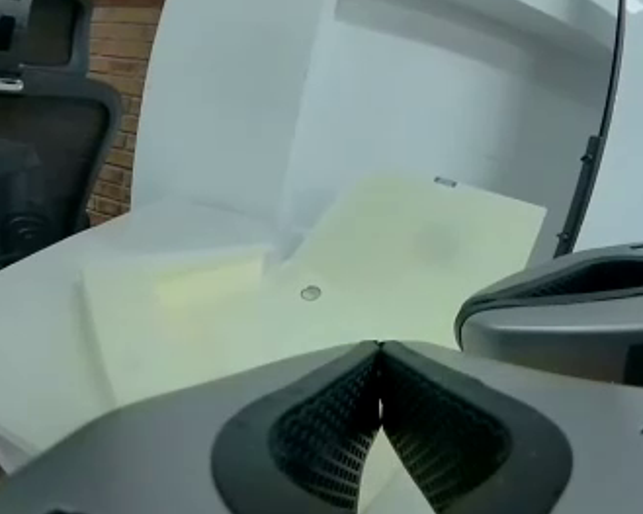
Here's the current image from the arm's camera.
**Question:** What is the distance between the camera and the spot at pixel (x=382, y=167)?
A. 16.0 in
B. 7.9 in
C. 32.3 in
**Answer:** C

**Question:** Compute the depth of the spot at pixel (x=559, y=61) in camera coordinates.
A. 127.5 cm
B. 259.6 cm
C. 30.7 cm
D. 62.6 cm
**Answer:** D

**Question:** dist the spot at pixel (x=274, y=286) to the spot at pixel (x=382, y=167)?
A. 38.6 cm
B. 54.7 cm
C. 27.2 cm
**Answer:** B

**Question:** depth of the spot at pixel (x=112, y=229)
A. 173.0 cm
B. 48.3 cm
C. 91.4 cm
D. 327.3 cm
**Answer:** B

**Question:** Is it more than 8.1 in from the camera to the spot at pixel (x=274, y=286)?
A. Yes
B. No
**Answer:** A

